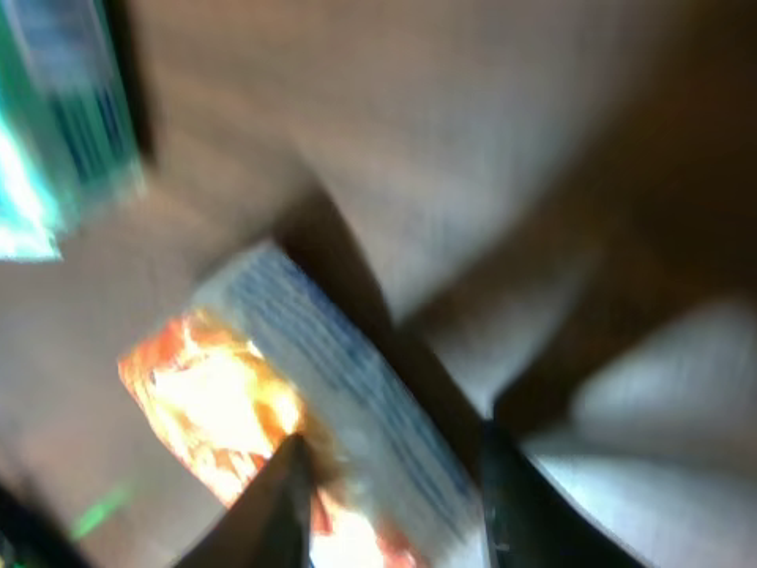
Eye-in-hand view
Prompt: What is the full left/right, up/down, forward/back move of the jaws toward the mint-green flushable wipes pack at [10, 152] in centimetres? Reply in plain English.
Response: The arm brings its fingertips to the mint-green flushable wipes pack at [10, 152] by translating the gripper 6.8 cm left, 5.4 cm up and 2.2 cm forward.

